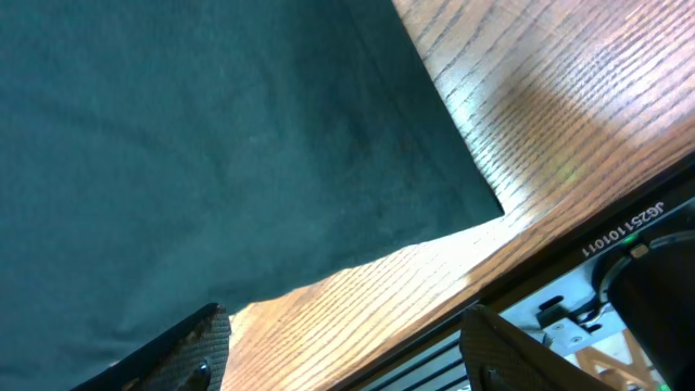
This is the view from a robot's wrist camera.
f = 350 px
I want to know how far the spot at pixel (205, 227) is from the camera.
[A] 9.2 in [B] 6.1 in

[A]

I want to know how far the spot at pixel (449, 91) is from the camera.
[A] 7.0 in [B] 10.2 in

[A]

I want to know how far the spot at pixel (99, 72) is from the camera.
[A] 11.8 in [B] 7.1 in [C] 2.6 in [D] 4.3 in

[B]

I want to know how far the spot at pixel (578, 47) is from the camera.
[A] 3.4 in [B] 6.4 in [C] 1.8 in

[B]

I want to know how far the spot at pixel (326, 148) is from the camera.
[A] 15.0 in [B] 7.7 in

[B]

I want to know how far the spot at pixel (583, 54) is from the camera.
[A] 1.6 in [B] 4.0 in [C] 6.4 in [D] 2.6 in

[C]

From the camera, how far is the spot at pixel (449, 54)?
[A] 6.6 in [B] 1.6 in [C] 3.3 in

[A]

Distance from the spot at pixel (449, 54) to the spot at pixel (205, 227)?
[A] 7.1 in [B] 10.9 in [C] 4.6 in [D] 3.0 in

[A]

